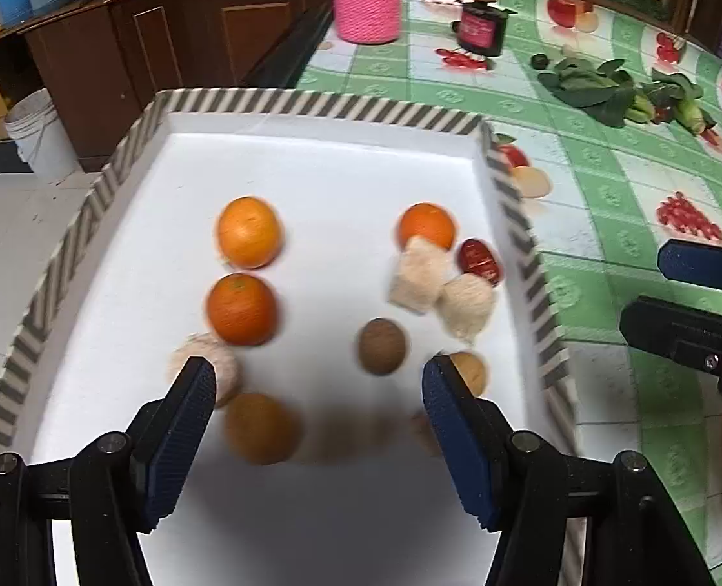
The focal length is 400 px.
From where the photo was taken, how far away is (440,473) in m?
0.149

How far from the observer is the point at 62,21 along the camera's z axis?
786 millimetres

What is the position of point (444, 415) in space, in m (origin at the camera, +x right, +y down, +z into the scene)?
(0.023, 0.033, 0.101)

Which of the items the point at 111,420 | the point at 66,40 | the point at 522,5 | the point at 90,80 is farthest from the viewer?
the point at 90,80

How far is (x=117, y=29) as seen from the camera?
87.9 centimetres

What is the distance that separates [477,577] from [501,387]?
3.40 inches

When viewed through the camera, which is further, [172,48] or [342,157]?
[172,48]

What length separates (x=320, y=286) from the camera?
193mm

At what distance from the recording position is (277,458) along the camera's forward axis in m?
0.137

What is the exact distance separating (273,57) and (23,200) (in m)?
1.683

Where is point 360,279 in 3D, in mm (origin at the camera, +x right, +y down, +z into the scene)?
(0, -7, 198)

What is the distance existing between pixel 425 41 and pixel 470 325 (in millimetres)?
387

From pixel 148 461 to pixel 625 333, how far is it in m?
0.143

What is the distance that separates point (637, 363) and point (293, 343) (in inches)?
7.40

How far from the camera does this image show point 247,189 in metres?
0.224

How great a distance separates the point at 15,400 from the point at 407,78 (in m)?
0.387

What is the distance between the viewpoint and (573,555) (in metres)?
0.108

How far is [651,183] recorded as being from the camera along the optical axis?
0.905 feet

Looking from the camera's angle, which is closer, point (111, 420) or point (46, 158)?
point (111, 420)

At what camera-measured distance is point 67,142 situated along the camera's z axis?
49.37 inches

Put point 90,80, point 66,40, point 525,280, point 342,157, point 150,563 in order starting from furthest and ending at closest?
1. point 90,80
2. point 66,40
3. point 342,157
4. point 525,280
5. point 150,563

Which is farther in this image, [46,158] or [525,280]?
[46,158]

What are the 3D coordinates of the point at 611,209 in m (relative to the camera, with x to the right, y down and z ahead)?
(0.190, -0.057, 0.251)
